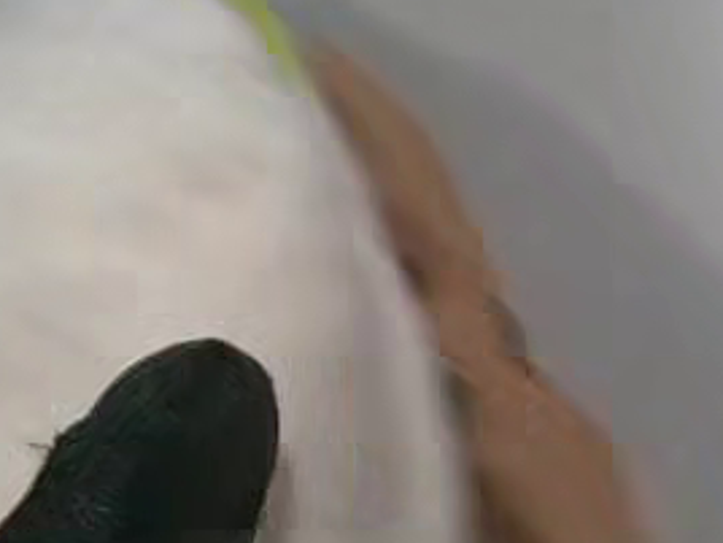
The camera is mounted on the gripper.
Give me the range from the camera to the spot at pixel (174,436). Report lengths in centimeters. Relative to the camera, the spot at pixel (174,436) sits at a depth of 8.3cm.
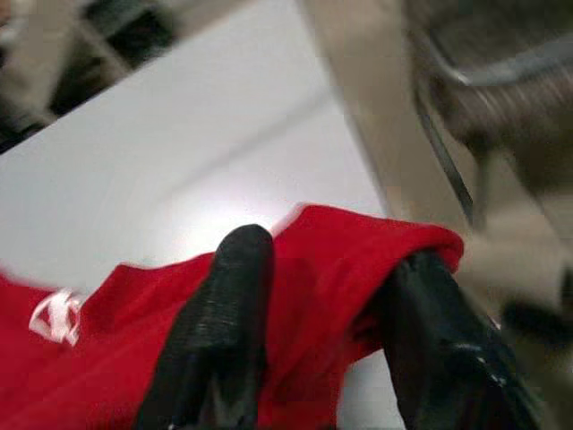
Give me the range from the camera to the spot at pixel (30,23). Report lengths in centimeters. Relative to the camera, the spot at pixel (30,23) sits at a depth of 100.7cm.
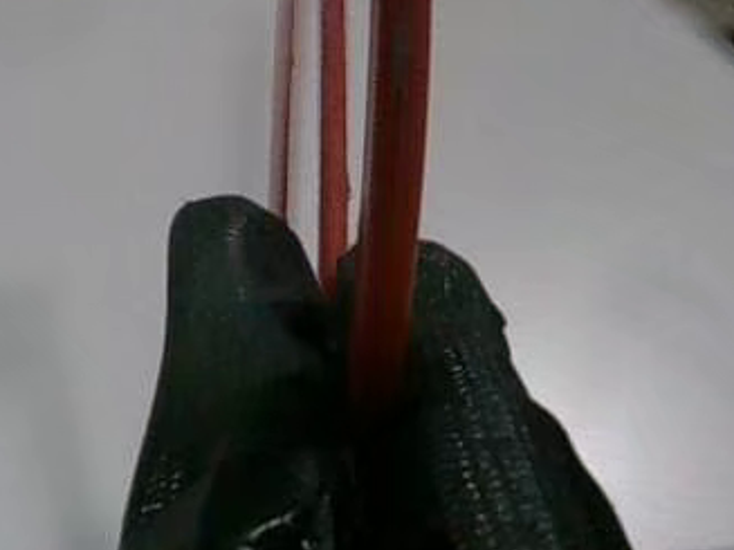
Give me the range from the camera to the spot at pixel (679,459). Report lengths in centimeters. Relative to the camera, the spot at pixel (679,459) sits at a depth of 25.1cm.
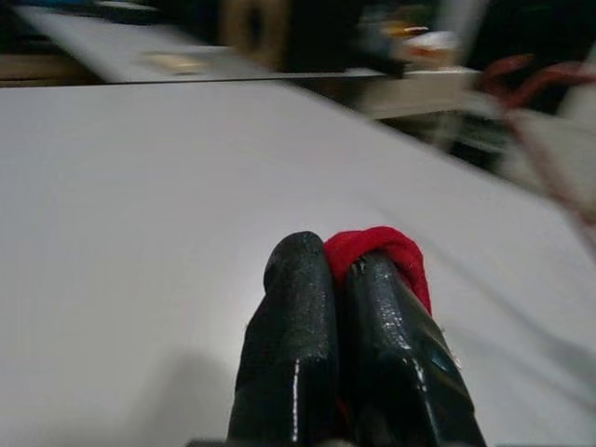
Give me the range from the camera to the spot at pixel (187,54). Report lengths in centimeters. Relative to the camera, the spot at pixel (187,54) sits at a depth of 86.5cm.
